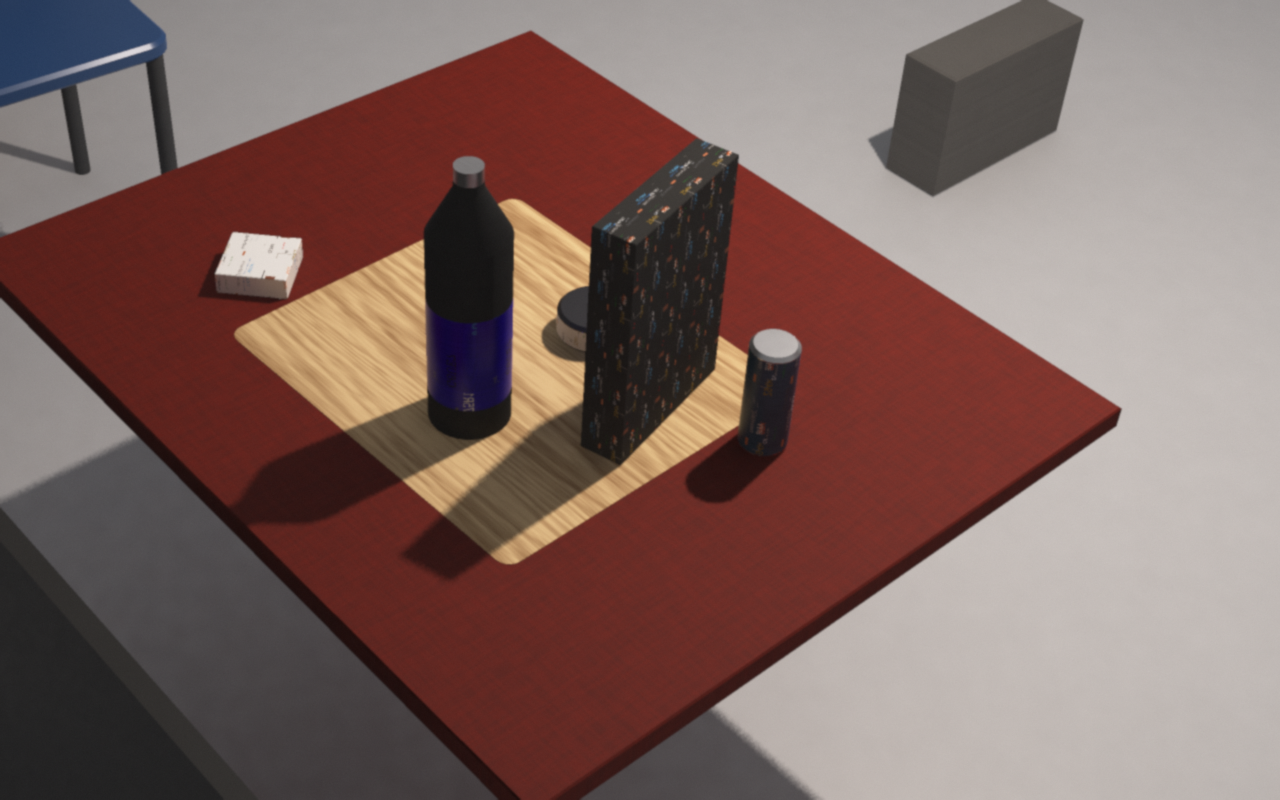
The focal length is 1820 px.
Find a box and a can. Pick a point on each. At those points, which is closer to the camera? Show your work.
Box: at (259, 265), depth ≈ 204.7 cm
Can: at (769, 392), depth ≈ 183.4 cm
Depths: 183.4 < 204.7
Answer: can
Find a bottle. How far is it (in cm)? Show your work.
Pixel: (469, 308)
Opposite edges: (425, 298), (512, 298)
Size in the image = 512 - 425 = 87 px
Actual size ≈ 8.5 cm
Distance = focal length × actual size / size in the image = 1820 × 8.5 / 87 = 177.8 cm
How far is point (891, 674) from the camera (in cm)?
253.8
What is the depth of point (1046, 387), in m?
2.009
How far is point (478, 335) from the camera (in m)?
1.799
